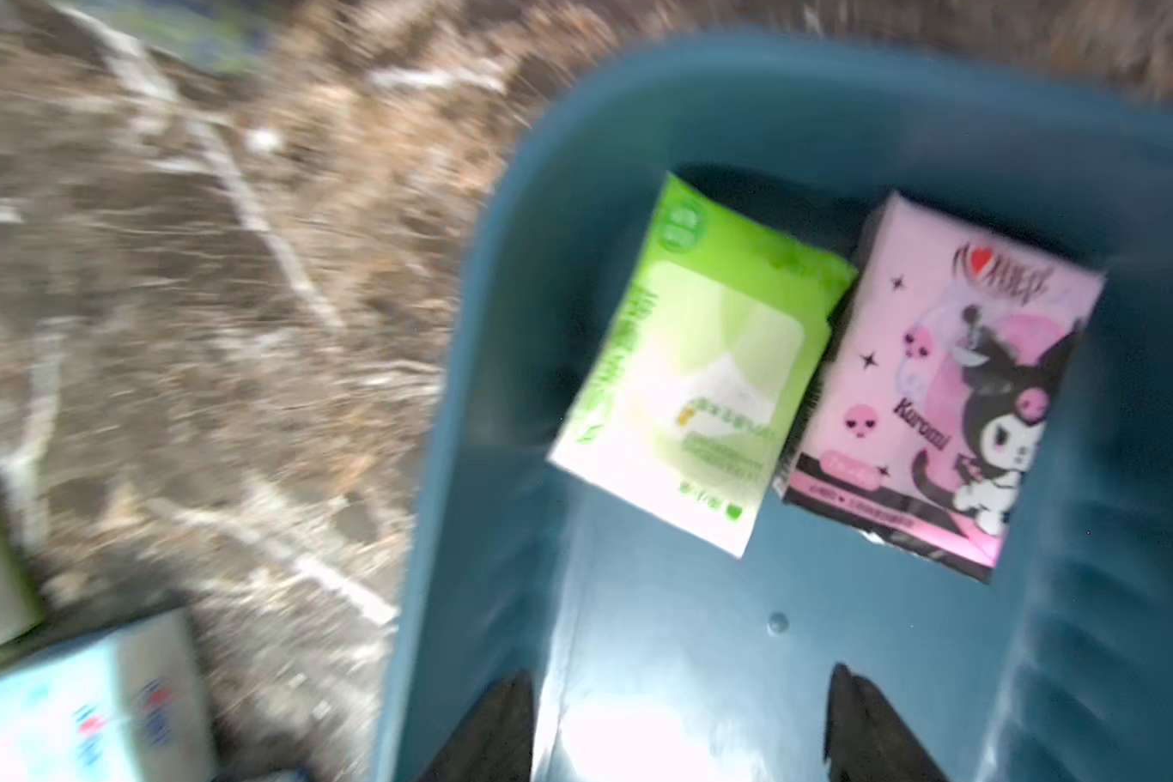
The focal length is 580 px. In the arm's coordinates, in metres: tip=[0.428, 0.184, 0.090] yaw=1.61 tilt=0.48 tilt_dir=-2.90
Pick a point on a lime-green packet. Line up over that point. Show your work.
Lime-green packet: at (689, 400)
Going straight down, the gripper lands at: (702, 554)
Error right in the image ≈ -0.002 m
Error up in the image ≈ 0.044 m
Image right, in the arm's axes = (cos(yaw), sin(yaw)) = (cos(1.61), sin(1.61)) = (-0.039, 0.999)
Image up, in the arm's axes = (-sin(yaw), cos(yaw)) = (-0.999, -0.039)
Move = error right * image right + error up * image up = -0.002 * (-0.039, 0.999) + 0.044 * (-0.999, -0.039) = (-0.044, -0.004) m
Target = tip + move = (0.428, 0.184) + (-0.044, -0.004) = (0.384, 0.180) m
Length of the move = sqrt((-0.044)^2 + (-0.004)^2) = 0.044 m
Already lined up (within 0.02 m)? 0.044 >= 0.02, so no
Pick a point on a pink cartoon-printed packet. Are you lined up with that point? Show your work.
Pink cartoon-printed packet: at (929, 407)
Going straight down, the gripper lands at: (702, 554)
Error right in the image ≈ 0.053 m
Error up in the image ≈ 0.043 m
Image right, in the arm's axes = (cos(yaw), sin(yaw)) = (cos(1.61), sin(1.61)) = (-0.039, 0.999)
Image up, in the arm's axes = (-sin(yaw), cos(yaw)) = (-0.999, -0.039)
Move = error right * image right + error up * image up = 0.053 * (-0.039, 0.999) + 0.043 * (-0.999, -0.039) = (-0.045, 0.051) m
Target = tip + move = (0.428, 0.184) + (-0.045, 0.051) = (0.383, 0.235) m
Length of the move = sqrt((-0.045)^2 + 0.051^2) = 0.068 m
Lined up (within 0.02 m)? 0.068 >= 0.02, so no
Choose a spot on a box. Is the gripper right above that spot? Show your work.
Box: at (64, 750)
Going straight down, the gripper lands at: (702, 554)
Error right in the image ≈ -0.186 m
Error up in the image ≈ -0.056 m
Image right, in the arm's axes = (cos(yaw), sin(yaw)) = (cos(1.61), sin(1.61)) = (-0.039, 0.999)
Image up, in the arm's axes = (-sin(yaw), cos(yaw)) = (-0.999, -0.039)
Move = error right * image right + error up * image up = -0.186 * (-0.039, 0.999) + (-0.056) * (-0.999, -0.039) = (0.063, -0.184) m
Target = tip + move = (0.428, 0.184) + (0.063, -0.184) = (0.491, 0.000) m
Length of the move = sqrt(0.063^2 + (-0.184)^2) = 0.194 m
Lined up (within 0.02 m)? 0.194 >= 0.02, so no
